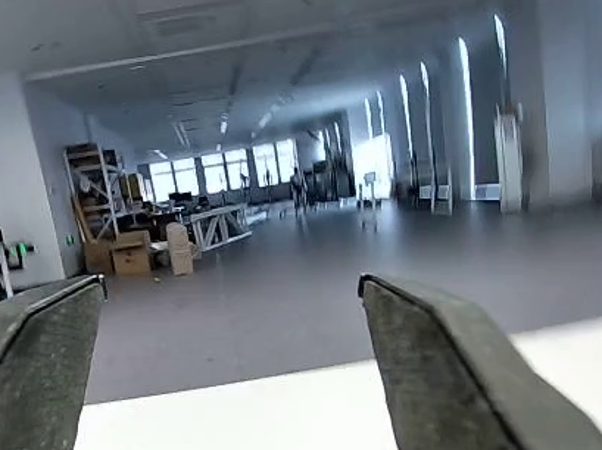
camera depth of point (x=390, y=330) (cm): 9
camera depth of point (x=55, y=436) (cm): 7
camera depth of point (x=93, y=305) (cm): 9
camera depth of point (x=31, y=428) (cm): 6
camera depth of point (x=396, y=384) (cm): 8
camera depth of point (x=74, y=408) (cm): 8
